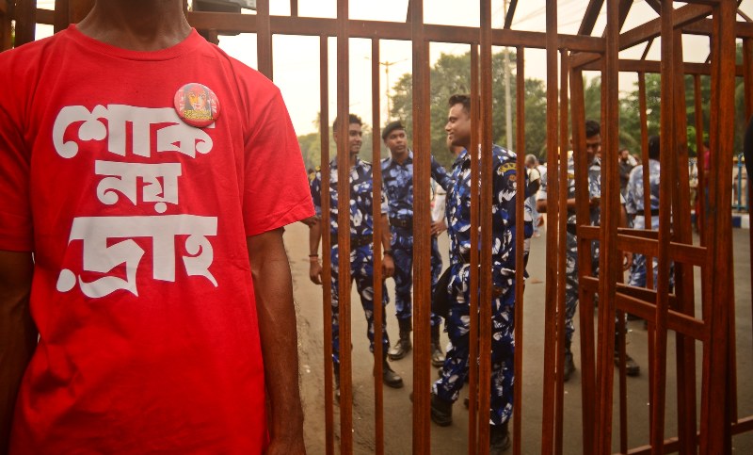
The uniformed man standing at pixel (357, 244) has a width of 1.6 ft.
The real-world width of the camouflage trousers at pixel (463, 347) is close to 1.1 ft.
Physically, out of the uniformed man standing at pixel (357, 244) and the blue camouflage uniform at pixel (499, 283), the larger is the uniformed man standing.
